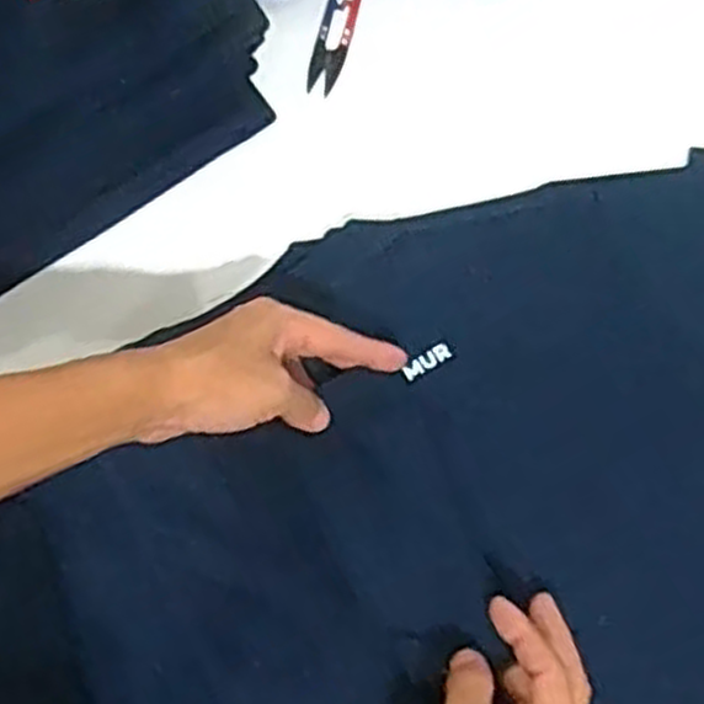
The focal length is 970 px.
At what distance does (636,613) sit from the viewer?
2.050 ft

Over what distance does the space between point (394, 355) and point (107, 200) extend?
0.223m

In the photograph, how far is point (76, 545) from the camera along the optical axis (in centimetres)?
59.0

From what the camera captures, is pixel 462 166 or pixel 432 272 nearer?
pixel 432 272

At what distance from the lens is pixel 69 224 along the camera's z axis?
0.636 m

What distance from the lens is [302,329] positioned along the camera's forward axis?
548 millimetres

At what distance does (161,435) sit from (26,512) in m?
0.139

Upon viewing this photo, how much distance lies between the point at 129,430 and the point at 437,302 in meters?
0.223

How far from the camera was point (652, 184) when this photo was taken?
2.103 ft

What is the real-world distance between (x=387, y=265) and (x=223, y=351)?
0.158m

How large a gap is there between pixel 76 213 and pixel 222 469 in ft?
0.643

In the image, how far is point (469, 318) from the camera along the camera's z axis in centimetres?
61.8

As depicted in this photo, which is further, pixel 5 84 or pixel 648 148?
pixel 648 148

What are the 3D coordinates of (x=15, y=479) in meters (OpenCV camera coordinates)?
(-0.163, 0.061, 0.464)

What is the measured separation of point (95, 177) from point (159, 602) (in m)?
0.273

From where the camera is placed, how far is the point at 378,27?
70.3cm

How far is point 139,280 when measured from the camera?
2.085 ft

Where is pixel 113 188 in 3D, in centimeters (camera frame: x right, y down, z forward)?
(-15.9, -10.9, 63.7)

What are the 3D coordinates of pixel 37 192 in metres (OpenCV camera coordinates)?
(-0.203, -0.103, 0.614)

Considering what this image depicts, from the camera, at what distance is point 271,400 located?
52.7cm
